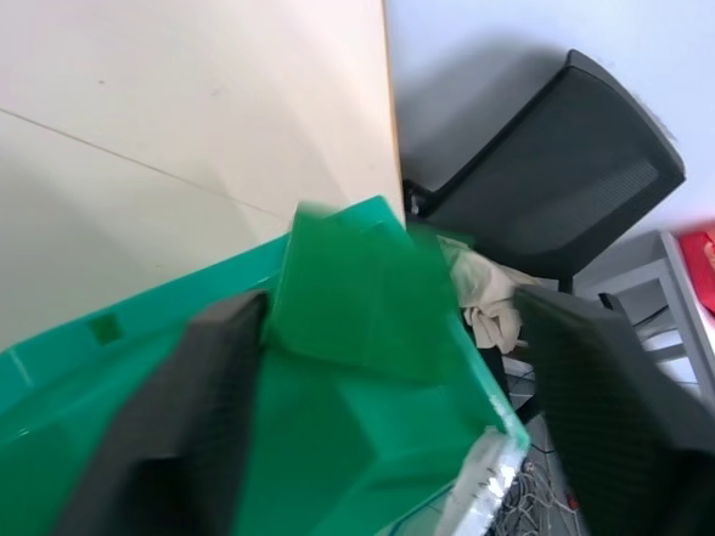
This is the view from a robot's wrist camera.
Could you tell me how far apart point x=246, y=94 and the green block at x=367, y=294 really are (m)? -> 0.287 meters
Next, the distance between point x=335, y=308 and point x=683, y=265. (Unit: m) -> 1.275 meters
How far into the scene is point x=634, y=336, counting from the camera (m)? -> 0.076 meters
